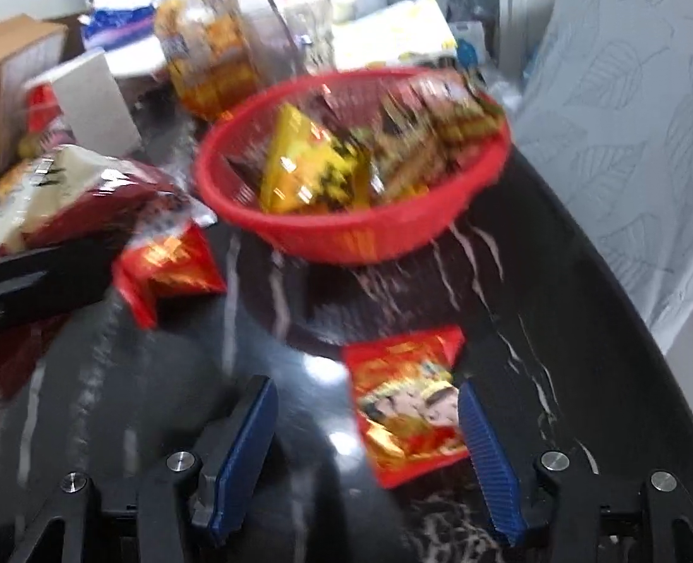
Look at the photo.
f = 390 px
The red-and-gold snack packet at x=414, y=407 is at a depth of 0.152 metres.
The distance of pixel x=659, y=100 from the red-and-gold snack packet at x=414, y=407 is about 0.438 metres.
From the viewpoint of this photo, pixel x=265, y=176 is 0.198 metres away.
The distance between the lens and pixel x=265, y=207 is 0.192 metres.
Pixel x=506, y=69 appears at a camera distance of 1.669 metres.
In camera coordinates, pixel x=659, y=100 has a depth of 0.297 metres.
Given pixel x=396, y=129 and pixel x=374, y=53, the farther one from the lens is pixel x=374, y=53.
